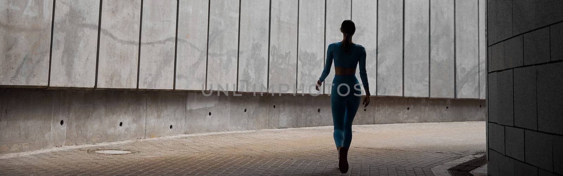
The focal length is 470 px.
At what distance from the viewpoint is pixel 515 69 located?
439 centimetres

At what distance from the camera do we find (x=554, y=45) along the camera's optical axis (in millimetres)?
3615

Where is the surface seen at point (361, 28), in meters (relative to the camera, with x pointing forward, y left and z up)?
(13.70, -2.36, 1.75)

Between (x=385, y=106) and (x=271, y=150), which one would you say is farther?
(x=385, y=106)

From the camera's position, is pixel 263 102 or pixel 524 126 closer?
pixel 524 126

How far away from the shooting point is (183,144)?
830cm

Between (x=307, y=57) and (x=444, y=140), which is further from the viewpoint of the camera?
(x=307, y=57)

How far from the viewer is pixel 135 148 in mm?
7625

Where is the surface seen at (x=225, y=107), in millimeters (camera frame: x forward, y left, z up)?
(10984, 1320, -468)

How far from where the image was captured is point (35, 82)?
6.85m

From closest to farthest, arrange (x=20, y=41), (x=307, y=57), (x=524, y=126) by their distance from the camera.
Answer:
(x=524, y=126), (x=20, y=41), (x=307, y=57)

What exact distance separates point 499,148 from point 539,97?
3.87 ft

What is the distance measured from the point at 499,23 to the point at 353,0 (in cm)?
881

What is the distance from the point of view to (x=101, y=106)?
8.35 m

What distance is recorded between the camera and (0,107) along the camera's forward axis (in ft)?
21.8

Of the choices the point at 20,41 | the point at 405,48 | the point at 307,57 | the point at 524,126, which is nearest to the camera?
the point at 524,126

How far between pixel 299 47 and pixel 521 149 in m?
8.28

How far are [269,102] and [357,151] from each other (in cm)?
467

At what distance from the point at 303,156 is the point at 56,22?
4.24 metres

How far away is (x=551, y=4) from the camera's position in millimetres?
3672

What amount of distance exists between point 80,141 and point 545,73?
6997 mm

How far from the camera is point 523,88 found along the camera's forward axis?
4184 mm

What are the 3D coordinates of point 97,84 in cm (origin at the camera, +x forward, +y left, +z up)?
(787, 310, 6)
